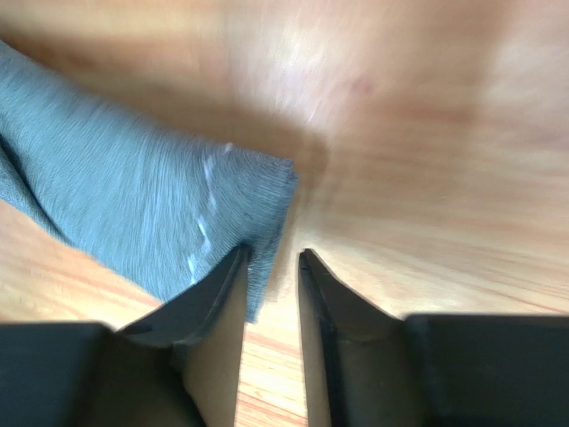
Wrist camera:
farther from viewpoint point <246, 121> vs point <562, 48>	point <246, 121>
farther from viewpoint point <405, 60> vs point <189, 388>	point <405, 60>
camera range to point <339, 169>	13.7 cm
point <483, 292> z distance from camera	14.0 cm
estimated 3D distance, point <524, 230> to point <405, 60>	6.6 cm
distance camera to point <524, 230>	12.3 cm
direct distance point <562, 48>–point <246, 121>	9.5 cm
